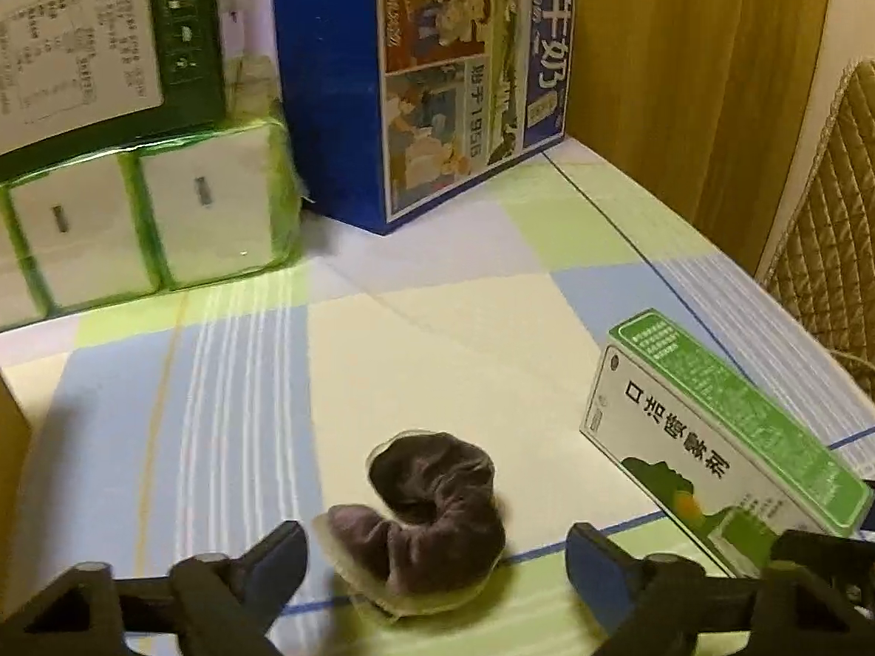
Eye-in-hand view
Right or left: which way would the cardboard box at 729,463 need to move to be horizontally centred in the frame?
left

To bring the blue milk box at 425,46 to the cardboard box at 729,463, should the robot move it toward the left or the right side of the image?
right

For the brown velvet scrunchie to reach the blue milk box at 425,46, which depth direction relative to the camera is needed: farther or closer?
farther

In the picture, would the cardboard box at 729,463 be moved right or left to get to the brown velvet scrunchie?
left

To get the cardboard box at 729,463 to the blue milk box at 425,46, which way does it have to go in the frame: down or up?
up

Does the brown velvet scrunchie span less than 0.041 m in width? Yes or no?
no

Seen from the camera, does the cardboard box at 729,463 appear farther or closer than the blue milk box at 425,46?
closer

